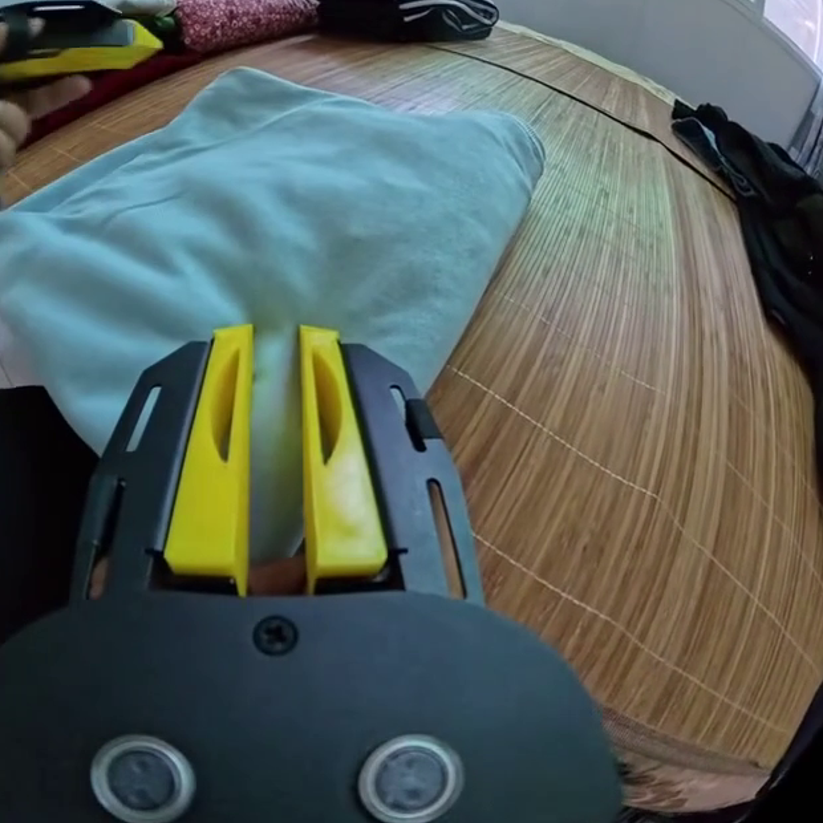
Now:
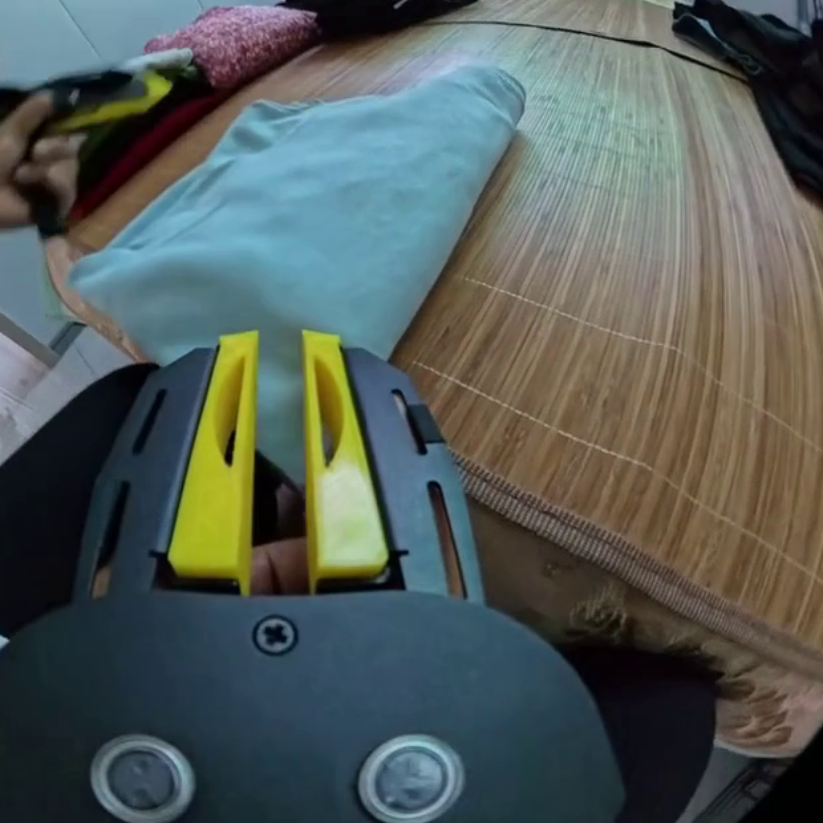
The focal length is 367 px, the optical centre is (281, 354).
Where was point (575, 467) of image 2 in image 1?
[546, 618]
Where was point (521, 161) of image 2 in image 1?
[526, 235]
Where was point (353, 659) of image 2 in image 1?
on the gripper
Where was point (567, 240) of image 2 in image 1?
[568, 346]
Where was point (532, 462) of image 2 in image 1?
[508, 607]
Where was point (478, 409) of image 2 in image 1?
hidden
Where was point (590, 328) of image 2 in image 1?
[580, 459]
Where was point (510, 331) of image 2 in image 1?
[502, 451]
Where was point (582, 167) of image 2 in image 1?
[585, 259]
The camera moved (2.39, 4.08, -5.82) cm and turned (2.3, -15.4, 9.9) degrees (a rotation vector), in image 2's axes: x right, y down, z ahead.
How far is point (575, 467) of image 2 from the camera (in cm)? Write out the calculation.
In image 1: (546, 618)
Lens distortion: too large to triangulate
Depth ≈ 12.5 cm
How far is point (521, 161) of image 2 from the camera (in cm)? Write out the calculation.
In image 1: (526, 235)
Lens distortion: too large to triangulate
Depth ≈ 23.5 cm
